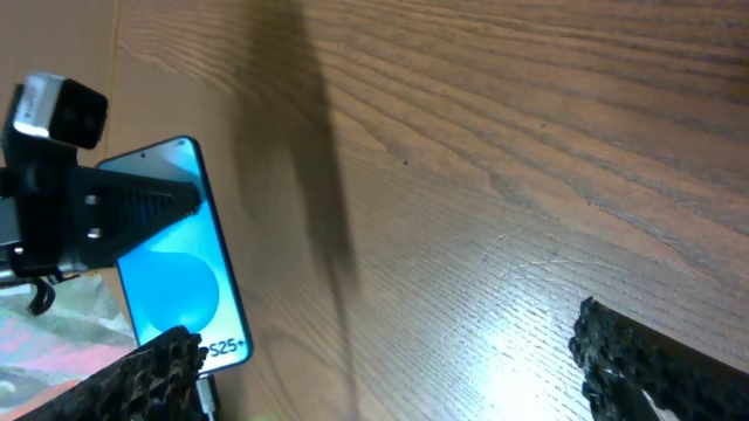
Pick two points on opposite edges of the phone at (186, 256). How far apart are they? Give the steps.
Physical size ≈ 7.3 cm
Edge pixels: (119, 274), (224, 246)
Size in the image = √((224 - 119)² + (274 - 246)²) = 109 px
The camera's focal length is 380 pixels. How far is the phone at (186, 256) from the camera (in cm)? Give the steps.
Depth = focal length · physical size / size in the image = 380 · 7.3 / 109 = 25.4 cm
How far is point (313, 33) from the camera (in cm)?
31.9
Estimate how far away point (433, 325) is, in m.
0.246
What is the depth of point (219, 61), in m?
0.427
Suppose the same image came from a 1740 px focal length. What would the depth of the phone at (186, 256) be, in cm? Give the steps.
Depth = focal length · physical size / size in the image = 1740 · 7.3 / 109 = 116.5 cm
